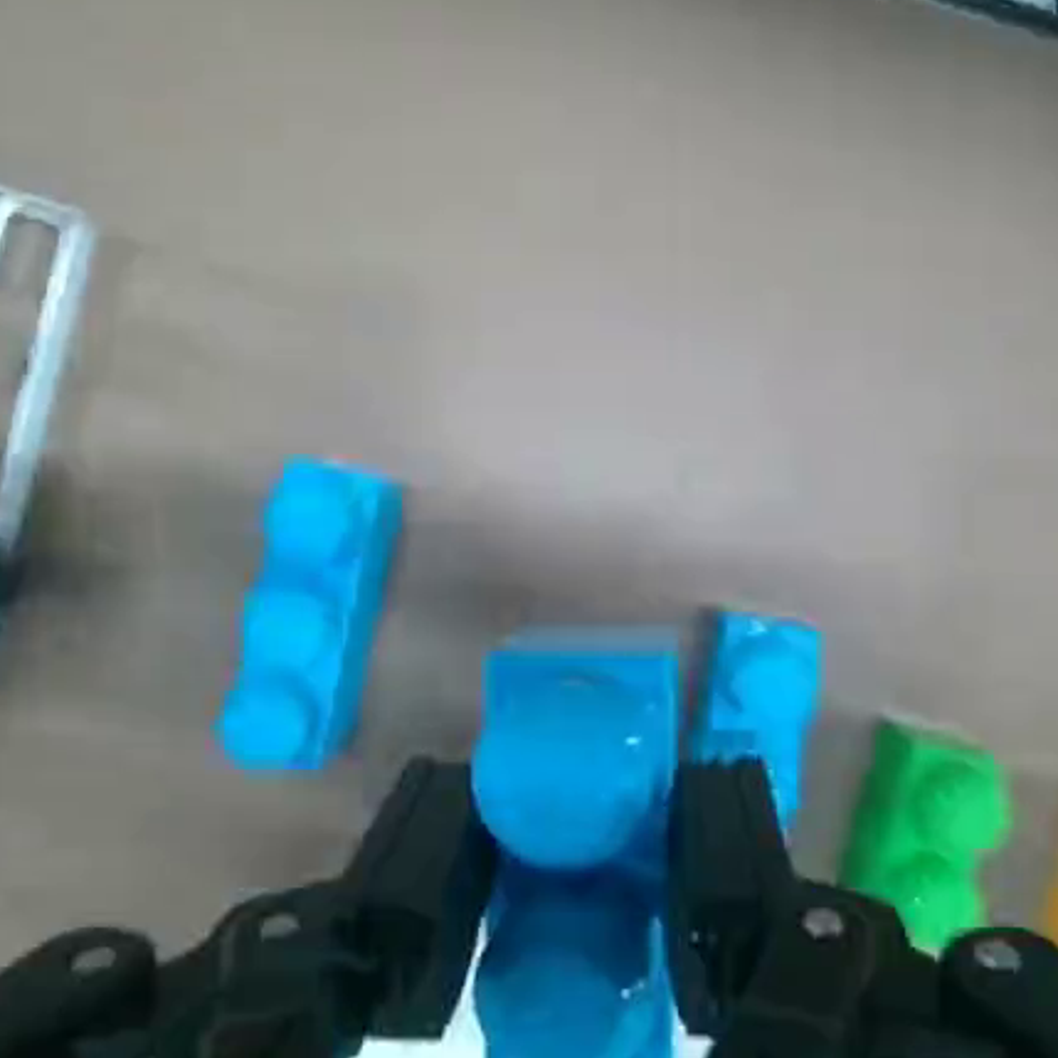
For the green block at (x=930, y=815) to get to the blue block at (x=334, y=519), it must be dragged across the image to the left.
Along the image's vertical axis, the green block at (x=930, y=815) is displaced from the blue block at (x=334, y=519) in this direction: down.
